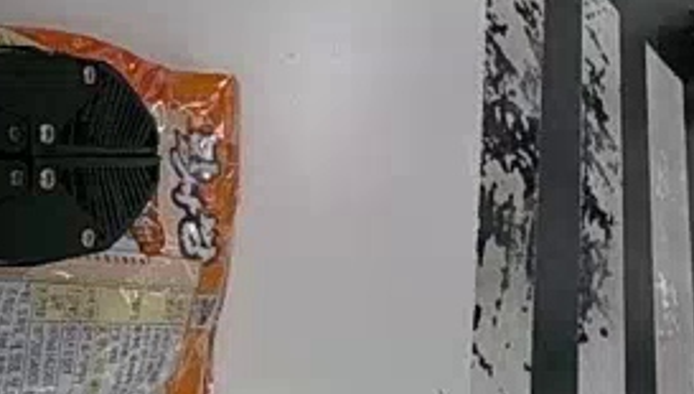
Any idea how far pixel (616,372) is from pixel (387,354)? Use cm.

227.7 cm

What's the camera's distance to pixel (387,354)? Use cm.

35.6 cm

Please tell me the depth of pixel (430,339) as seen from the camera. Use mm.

386 mm

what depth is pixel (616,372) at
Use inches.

90.1 in

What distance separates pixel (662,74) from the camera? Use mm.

3070 mm

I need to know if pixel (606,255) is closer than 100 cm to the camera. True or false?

false

